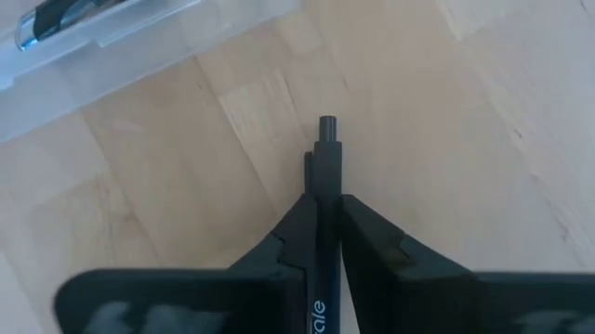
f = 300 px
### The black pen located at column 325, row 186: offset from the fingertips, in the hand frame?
Left: 0.1 cm, up: 1.4 cm, back: 0.4 cm

